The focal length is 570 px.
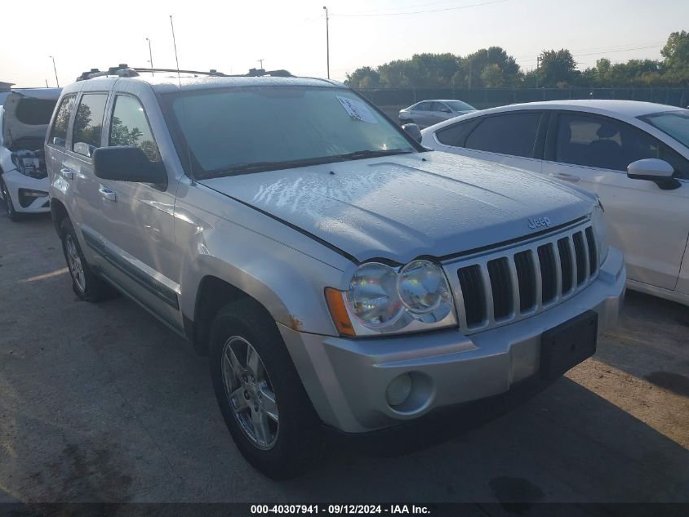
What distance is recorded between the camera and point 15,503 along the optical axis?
8.75 feet

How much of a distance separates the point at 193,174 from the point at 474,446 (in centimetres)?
203

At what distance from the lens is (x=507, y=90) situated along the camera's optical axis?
40446 millimetres

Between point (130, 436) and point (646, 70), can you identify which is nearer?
point (130, 436)

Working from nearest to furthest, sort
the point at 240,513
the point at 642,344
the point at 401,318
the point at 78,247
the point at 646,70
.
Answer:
the point at 401,318, the point at 240,513, the point at 642,344, the point at 78,247, the point at 646,70

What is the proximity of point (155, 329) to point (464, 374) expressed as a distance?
10.4ft

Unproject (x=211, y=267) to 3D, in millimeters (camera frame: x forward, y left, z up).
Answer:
(2656, 613, -42)

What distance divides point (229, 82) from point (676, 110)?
12.3 ft

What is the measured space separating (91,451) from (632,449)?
9.07 ft

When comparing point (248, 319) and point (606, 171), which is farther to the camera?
point (606, 171)

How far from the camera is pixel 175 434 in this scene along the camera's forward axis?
124 inches

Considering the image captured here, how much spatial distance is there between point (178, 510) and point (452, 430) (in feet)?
4.30

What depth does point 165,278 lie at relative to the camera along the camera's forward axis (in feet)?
10.6

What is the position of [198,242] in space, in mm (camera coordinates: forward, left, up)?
(2783, 706, 79)

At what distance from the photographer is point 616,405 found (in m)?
3.25

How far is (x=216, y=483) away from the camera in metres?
2.74

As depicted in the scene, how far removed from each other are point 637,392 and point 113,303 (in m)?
4.26

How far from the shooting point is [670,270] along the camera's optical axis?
4134mm

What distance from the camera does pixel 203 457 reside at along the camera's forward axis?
2.95 m

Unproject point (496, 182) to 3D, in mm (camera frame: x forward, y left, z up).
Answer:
(2956, -783, 390)

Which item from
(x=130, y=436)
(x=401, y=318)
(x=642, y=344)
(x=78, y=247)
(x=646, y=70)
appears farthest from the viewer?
(x=646, y=70)

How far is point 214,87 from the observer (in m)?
3.54

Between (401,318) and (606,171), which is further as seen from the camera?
(606,171)
